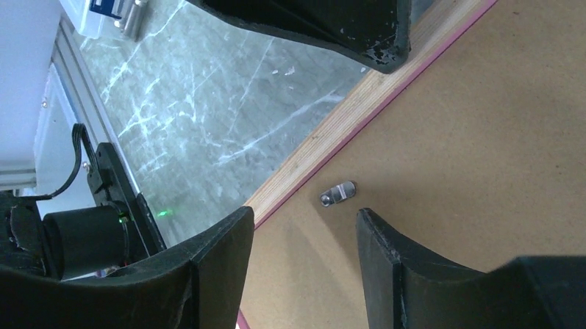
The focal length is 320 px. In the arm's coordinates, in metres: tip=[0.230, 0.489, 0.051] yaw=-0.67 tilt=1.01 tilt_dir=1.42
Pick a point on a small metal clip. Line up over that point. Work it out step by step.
Small metal clip: pixel (340, 192)
Going straight down, the gripper lands at: (334, 208)
Offset right in the image ≈ 0.007 m
Offset up in the image ≈ 0.009 m
Image right, in the arm's axes = (cos(yaw), sin(yaw)) = (cos(-0.67), sin(-0.67)) = (0.784, -0.621)
Image up, in the arm's axes = (-sin(yaw), cos(yaw)) = (0.621, 0.784)
Move = offset right × image right + offset up × image up = 0.007 × (0.784, -0.621) + 0.009 × (0.621, 0.784) = (0.011, 0.003) m
Target = tip + move = (0.230, 0.489) + (0.011, 0.003) = (0.241, 0.492) m
Length of the move = √(0.011² + 0.003²) = 0.011 m
Lined up to begin with (within 0.02 m)? 0.011 < 0.02, so yes
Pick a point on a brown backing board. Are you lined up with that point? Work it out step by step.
Brown backing board: pixel (484, 163)
Going straight down, the gripper lands at: (334, 208)
Offset right in the image ≈ 0.070 m
Offset up in the image ≈ 0.024 m
Image right, in the arm's axes = (cos(yaw), sin(yaw)) = (cos(-0.67), sin(-0.67)) = (0.784, -0.621)
Image up, in the arm's axes = (-sin(yaw), cos(yaw)) = (0.621, 0.784)
Move = offset right × image right + offset up × image up = 0.070 × (0.784, -0.621) + 0.024 × (0.621, 0.784) = (0.070, -0.025) m
Target = tip + move = (0.230, 0.489) + (0.070, -0.025) = (0.300, 0.464) m
Length of the move = √(0.070² + (-0.025)²) = 0.074 m
Lined up (within 0.02 m)? 0.074 ≥ 0.02, so no
